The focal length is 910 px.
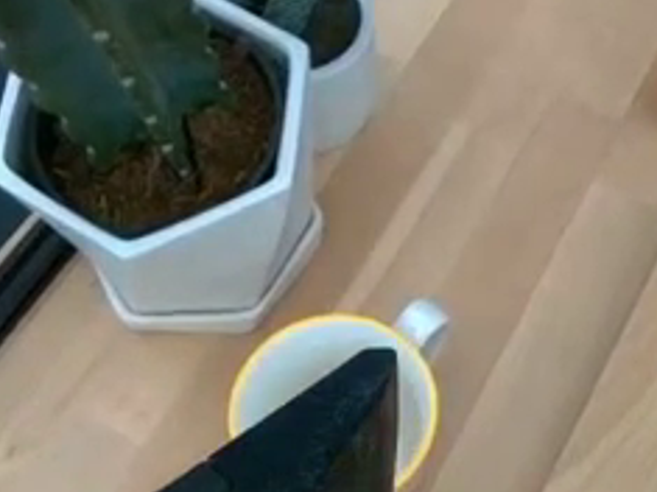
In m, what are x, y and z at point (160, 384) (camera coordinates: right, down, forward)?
(-0.087, 0.073, 0.503)

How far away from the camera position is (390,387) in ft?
0.32

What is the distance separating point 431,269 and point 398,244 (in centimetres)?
2.6

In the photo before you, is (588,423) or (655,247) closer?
(588,423)

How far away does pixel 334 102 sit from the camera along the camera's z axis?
528 mm

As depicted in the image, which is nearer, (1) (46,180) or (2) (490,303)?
(1) (46,180)

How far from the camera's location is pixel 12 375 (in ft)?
1.67

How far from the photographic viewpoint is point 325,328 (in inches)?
15.78

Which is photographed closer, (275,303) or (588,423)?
(588,423)

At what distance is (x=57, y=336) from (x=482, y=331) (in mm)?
231

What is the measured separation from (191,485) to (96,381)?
1.473 feet

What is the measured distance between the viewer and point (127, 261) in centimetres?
40.1

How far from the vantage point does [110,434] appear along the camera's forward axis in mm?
493

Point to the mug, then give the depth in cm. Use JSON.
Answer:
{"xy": [289, 364], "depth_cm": 40.5}

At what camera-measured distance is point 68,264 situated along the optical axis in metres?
0.54

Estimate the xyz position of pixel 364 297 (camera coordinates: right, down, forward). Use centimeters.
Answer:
(2.2, 2.9, 51.9)

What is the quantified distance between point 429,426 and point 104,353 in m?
0.21

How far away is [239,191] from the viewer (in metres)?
0.41
